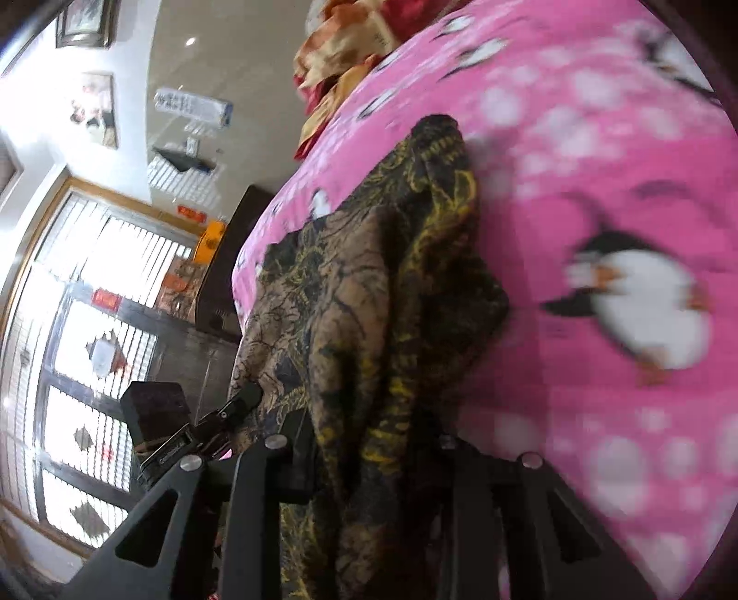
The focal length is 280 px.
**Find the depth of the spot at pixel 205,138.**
1.28 m

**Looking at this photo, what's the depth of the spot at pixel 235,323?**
2.15 m

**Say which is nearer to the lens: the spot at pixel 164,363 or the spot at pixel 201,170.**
the spot at pixel 201,170

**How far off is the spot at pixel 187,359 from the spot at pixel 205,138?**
1.73 m

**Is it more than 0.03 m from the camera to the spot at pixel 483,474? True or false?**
true

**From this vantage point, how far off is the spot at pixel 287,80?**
0.91 m

